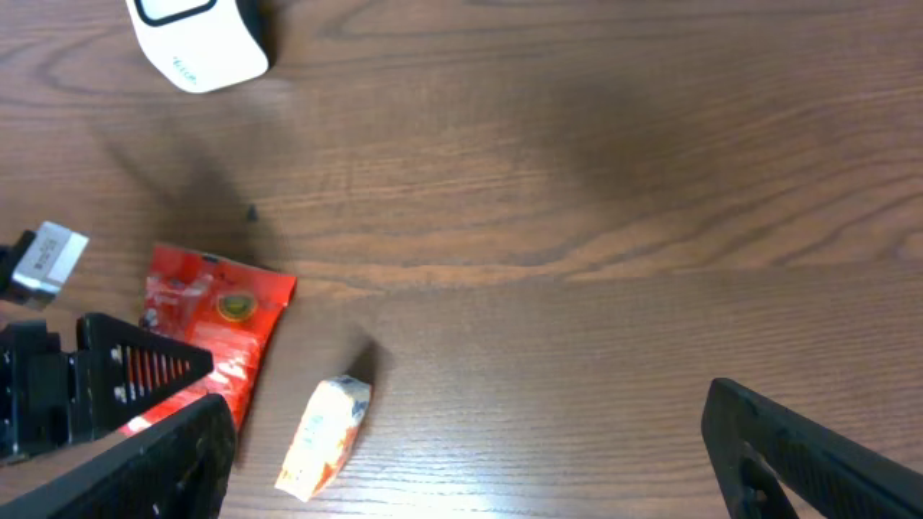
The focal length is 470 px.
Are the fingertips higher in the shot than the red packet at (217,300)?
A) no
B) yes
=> A
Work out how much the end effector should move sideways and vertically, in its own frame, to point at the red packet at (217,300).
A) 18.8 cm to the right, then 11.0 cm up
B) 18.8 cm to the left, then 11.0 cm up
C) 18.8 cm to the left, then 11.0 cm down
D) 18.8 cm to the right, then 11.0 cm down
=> C
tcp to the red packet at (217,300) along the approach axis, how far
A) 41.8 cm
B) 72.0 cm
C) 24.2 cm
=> C
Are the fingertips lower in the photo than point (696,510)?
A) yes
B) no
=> B
